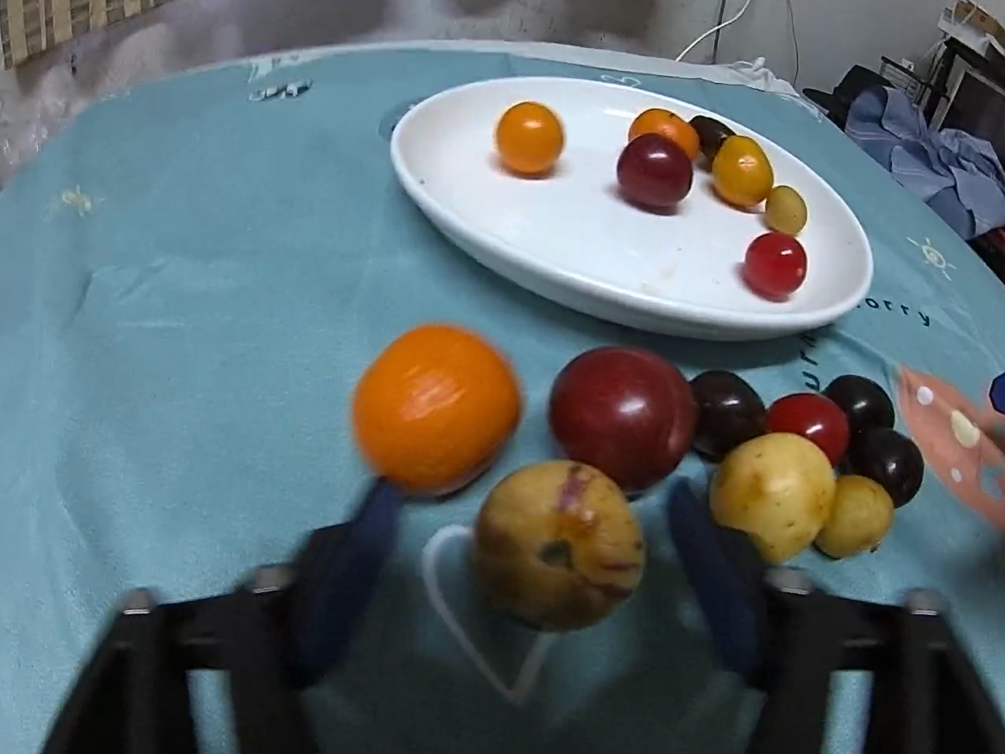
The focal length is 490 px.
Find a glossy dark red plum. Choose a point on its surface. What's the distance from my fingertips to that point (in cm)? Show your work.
Where the fingertips would meet: at (528, 484), depth ≈ 13.1 cm
Glossy dark red plum: at (622, 415), depth ≈ 11.6 cm
Ahead = object depth - fingertip depth = 11.6 - 13.1 = -1.5 cm
Right of the fingertips ≈ 2.3 cm
Down from the fingertips ≈ -2.1 cm
Distance = √(ahead² + right² + down²) = √((-1.5)² + 2.3² + (-2.1)²) = 3.5 cm
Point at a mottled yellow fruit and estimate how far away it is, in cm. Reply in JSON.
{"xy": [558, 555], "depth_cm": 9.7}
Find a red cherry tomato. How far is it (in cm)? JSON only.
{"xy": [808, 423], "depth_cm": 13.6}
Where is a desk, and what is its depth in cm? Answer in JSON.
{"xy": [175, 298], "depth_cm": 16.1}
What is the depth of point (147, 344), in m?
0.144
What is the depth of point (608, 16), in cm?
84.9
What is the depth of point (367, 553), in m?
0.087
